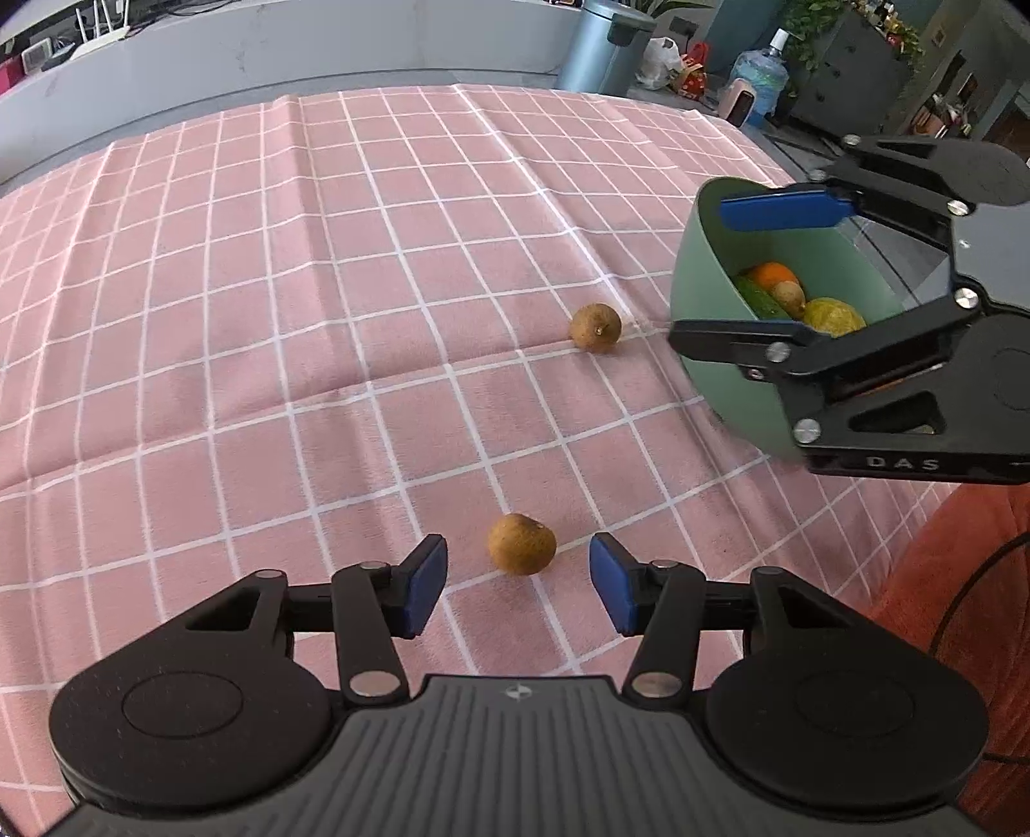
Input: Which of the small brownish fruit near (595, 326) or the yellow fruit near (520, 545) would a wiper moving upward from the image's bottom border reach sooner?
Output: The yellow fruit.
Input: If a ripple spread out evenly in all directions from the camera, which object would it pass second, the orange near (767, 274) or the yellow fruit near (520, 545)?
Output: The orange.
Input: When the wrist drifts right in the image from above the small brownish fruit near (595, 326), is it going toward or away from the orange near (767, 274)?
Output: Toward.
Input: To centre the green bowl near (828, 266) by trimming the frame, which side should I trim, right or left?
Output: Left.
